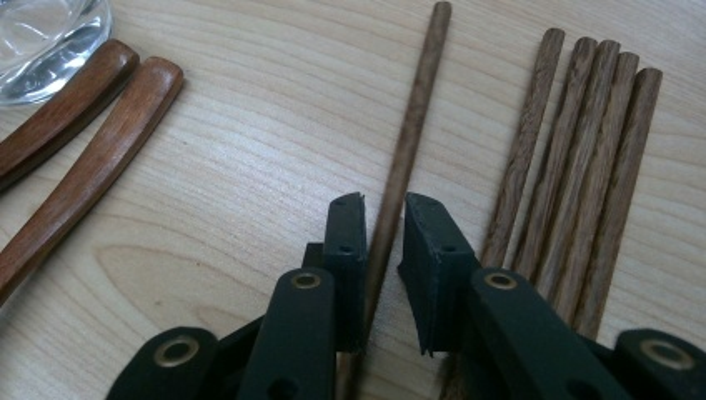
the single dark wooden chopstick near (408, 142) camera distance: 4.8in
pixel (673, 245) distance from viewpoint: 4.4in
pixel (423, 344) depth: 3.1in
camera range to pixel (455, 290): 2.9in
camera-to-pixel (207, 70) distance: 5.4in
